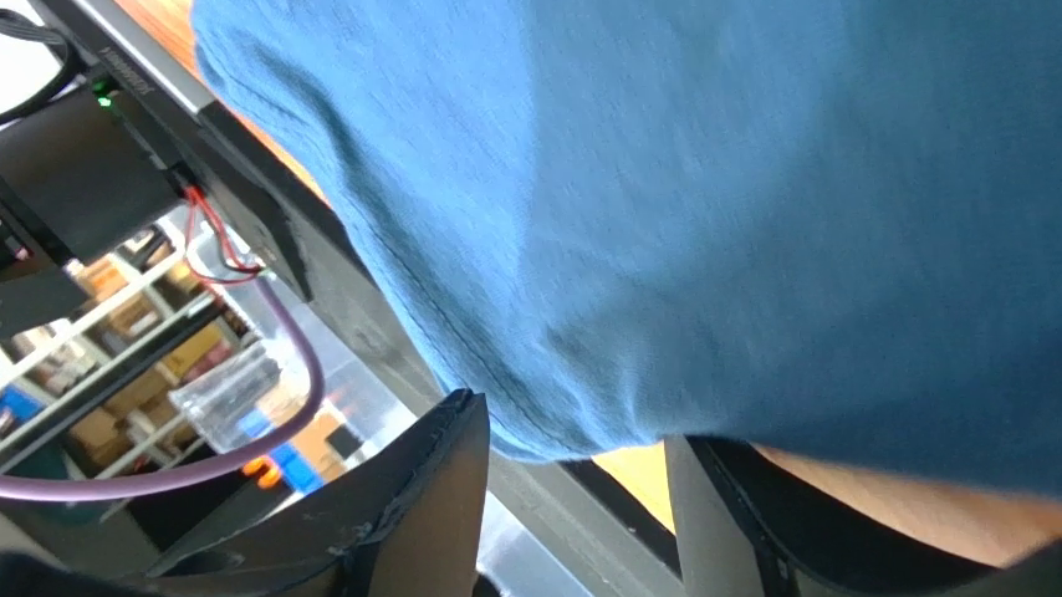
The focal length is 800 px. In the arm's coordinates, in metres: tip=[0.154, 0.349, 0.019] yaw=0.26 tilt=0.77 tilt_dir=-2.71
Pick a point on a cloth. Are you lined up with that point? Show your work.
Cloth: at (843, 167)
Where the gripper would land if lowered straight down: (585, 401)
Gap right in the picture ≈ 0.027 m
Gap up in the picture ≈ 0.074 m
Picture right, in the arm's axes = (cos(yaw), sin(yaw)) = (cos(0.26), sin(0.26)) = (0.966, 0.257)
Picture up, in the arm's axes = (-sin(yaw), cos(yaw)) = (-0.257, 0.966)
Move = gap right · picture right + gap up · picture up = 0.027 · (0.966, 0.257) + 0.074 · (-0.257, 0.966) = (0.007, 0.078) m
Goal = tip + move = (0.154, 0.349) + (0.007, 0.078) = (0.161, 0.427) m
Distance to move = √(0.007² + 0.078²) = 0.078 m
Lined up (within 0.02 m)? 0.078 ≥ 0.02, so no
